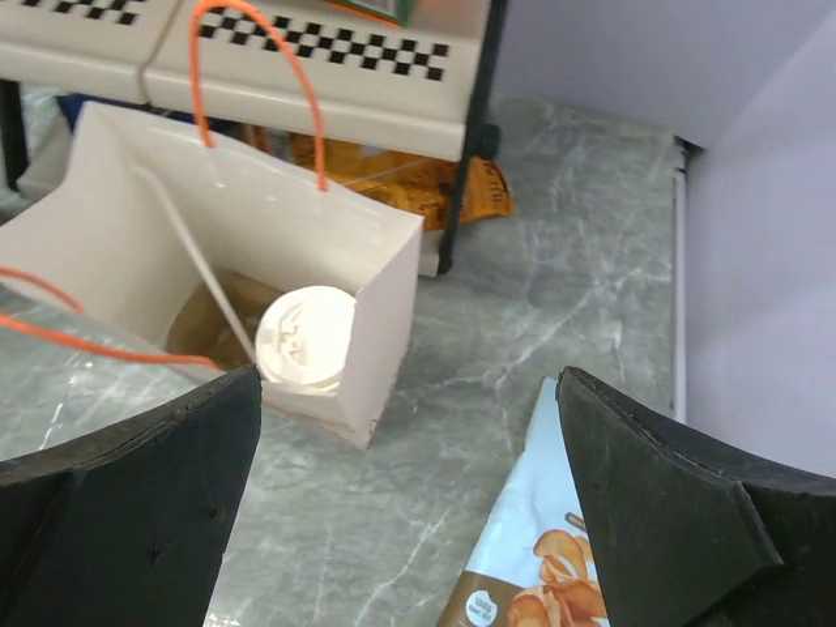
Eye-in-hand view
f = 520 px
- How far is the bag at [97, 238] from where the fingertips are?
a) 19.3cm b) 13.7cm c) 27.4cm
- c
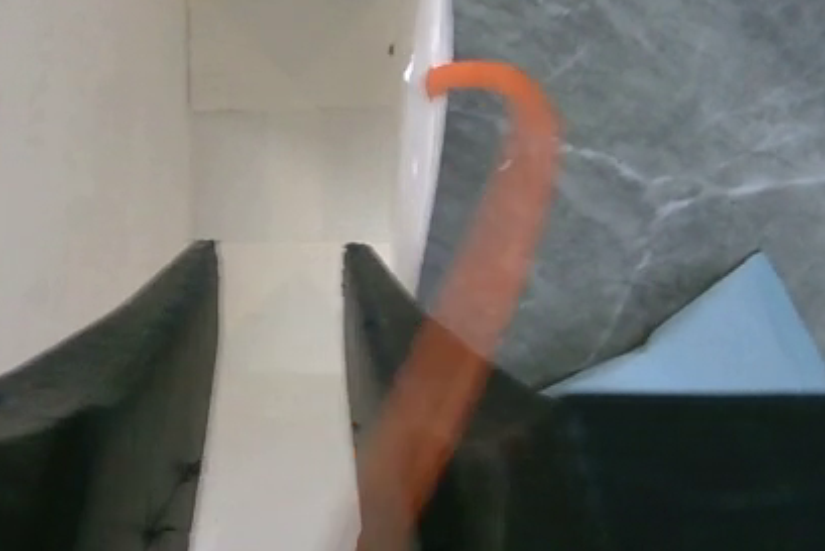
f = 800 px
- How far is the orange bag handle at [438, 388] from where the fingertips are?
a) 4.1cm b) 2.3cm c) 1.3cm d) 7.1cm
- d
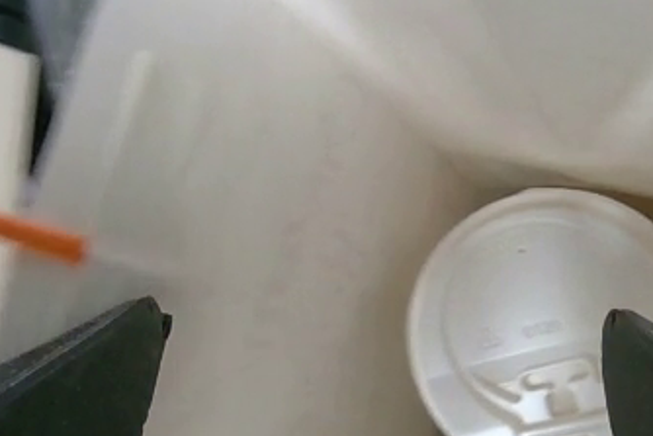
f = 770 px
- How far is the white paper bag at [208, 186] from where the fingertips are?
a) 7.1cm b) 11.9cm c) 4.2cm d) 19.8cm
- a
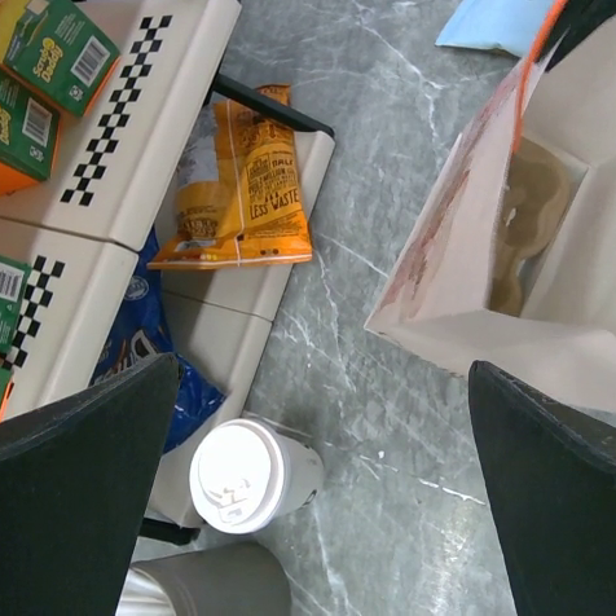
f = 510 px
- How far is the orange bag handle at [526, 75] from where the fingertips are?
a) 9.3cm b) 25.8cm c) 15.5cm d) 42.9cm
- c
